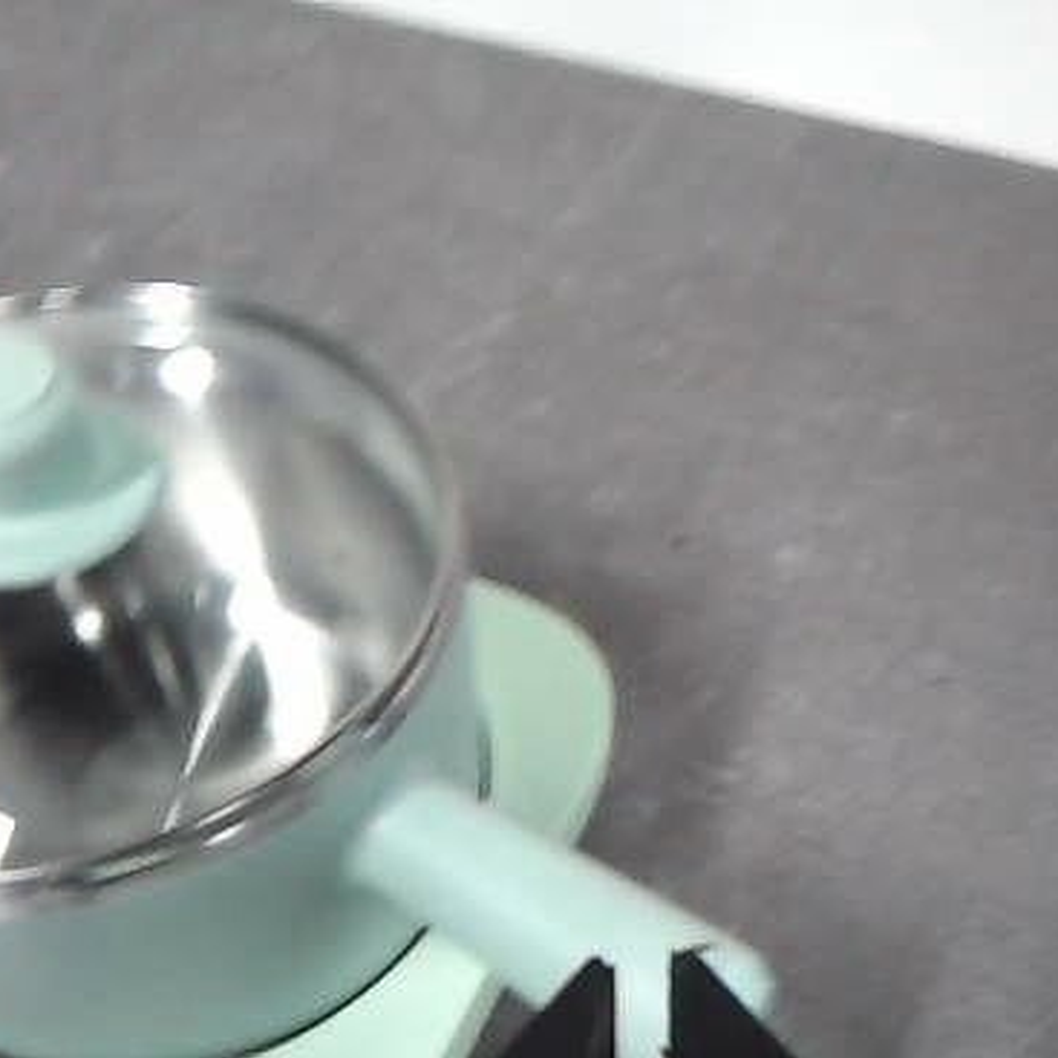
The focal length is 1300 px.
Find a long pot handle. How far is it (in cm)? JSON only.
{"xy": [514, 895], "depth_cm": 24.4}
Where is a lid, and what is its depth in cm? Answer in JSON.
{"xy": [116, 661], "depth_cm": 31.2}
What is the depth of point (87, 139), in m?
0.607
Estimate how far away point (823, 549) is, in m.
0.462
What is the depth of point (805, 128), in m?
0.626
